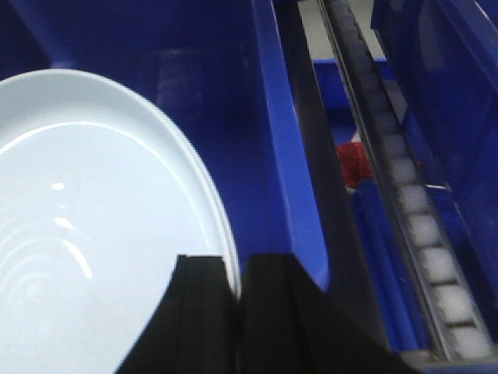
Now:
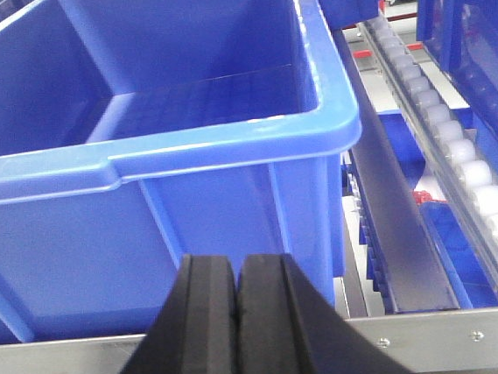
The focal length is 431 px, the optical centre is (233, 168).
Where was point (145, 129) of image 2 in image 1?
hidden
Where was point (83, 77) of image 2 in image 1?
[13, 44]
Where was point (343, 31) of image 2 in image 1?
[298, 0]
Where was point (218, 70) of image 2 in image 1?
[166, 41]
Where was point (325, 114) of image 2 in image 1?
hidden
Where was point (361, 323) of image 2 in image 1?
hidden
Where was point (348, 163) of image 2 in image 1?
hidden
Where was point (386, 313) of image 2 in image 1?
hidden
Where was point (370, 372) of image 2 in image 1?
on the gripper
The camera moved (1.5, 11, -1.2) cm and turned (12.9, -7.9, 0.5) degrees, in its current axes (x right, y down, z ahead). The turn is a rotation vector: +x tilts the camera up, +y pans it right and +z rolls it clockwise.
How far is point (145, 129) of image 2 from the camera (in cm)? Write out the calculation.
In image 1: hidden, so can't triangulate
Depth by eye: about 57.8 cm
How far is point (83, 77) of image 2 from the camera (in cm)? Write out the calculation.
In image 1: (13, 44)
Lens distortion: small
Without the rotation = (13, 44) rotated by (-12.9, 7.9, -0.5) degrees = (89, 150)
Shift in y = 150 - 77 = 73 px
Pixels from centre = 150 - 168 = -18 px
Depth = (focal length * move down - pixels from centre * move ahead) / shift = (431 * 11 - (-18) * (-1.2)) / 73 = (4741 - 21.6) / 73 = 4719.4 / 73 = 64.6 cm
